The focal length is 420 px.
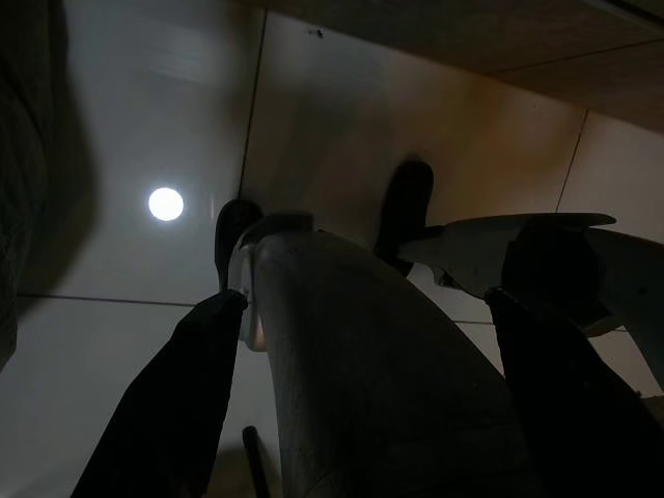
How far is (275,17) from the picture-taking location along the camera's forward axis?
517 mm

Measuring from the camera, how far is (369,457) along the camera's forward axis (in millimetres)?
100

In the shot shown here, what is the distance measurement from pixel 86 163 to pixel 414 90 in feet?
1.424

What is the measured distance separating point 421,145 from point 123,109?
1.302 feet

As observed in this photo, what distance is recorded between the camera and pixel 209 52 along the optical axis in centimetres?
50.7

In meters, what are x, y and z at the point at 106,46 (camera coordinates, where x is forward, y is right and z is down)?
(0.470, -0.256, -0.225)

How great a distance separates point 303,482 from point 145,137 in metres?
0.499

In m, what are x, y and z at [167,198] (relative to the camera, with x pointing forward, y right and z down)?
(0.537, -0.213, -0.062)

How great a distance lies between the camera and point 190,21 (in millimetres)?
491

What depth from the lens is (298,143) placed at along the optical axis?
570mm

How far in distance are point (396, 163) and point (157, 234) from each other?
34.4 centimetres

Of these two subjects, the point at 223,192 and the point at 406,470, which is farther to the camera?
the point at 223,192

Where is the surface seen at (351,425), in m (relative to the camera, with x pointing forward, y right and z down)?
(0.109, 0.004, 0.046)

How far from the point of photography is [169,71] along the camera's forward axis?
0.499 metres

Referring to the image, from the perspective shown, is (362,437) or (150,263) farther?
(150,263)

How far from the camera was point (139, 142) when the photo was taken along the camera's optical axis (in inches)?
20.04

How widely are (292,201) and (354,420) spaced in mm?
494

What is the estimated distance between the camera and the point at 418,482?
9.4 centimetres

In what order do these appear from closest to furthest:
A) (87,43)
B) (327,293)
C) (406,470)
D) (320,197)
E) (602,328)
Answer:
1. (406,470)
2. (327,293)
3. (602,328)
4. (87,43)
5. (320,197)

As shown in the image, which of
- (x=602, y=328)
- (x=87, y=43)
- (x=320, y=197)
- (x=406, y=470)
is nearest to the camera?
(x=406, y=470)

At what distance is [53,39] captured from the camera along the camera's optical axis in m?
0.448

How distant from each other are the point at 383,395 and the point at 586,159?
786 mm

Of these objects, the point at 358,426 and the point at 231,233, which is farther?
the point at 231,233
